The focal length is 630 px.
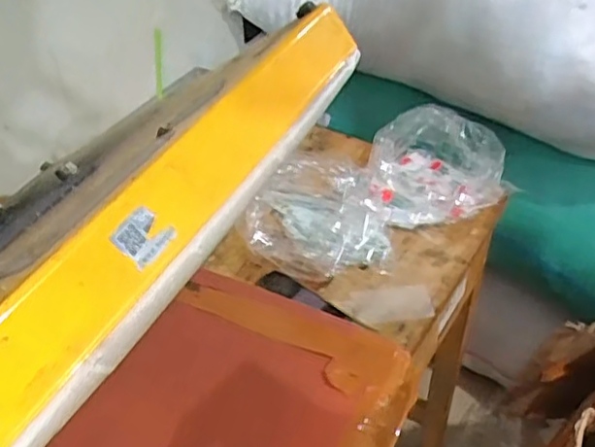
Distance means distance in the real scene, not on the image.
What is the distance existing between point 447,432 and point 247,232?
80.4 centimetres

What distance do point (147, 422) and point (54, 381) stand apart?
30.6 cm

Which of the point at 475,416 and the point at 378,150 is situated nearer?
the point at 378,150

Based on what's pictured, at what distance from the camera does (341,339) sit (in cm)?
53.7

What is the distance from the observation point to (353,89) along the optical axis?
1254 millimetres

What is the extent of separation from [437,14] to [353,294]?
0.535 metres

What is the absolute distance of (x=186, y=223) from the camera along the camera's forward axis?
0.271 m

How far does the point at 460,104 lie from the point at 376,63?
17.7cm

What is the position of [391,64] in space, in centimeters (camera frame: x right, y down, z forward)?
(17.5, -29.5, 117.7)

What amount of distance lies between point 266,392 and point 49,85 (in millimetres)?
602

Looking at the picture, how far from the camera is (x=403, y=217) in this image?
834 mm

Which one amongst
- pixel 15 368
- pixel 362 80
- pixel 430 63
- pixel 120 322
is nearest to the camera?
pixel 15 368

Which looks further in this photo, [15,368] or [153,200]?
[153,200]

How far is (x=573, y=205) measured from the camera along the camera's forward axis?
1098 mm

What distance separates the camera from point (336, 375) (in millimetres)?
514

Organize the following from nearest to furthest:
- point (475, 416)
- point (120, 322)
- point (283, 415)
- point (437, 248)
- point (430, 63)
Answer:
point (120, 322) → point (283, 415) → point (437, 248) → point (430, 63) → point (475, 416)

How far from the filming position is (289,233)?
0.829 metres

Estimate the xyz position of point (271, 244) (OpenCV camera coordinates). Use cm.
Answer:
(-3.3, 2.6, 79.0)

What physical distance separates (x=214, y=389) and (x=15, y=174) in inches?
20.69

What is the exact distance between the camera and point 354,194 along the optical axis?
2.744 feet

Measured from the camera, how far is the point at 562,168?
110.8 centimetres

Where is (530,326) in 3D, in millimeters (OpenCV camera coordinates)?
(456, 203, 1239)

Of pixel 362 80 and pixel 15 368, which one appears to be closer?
pixel 15 368
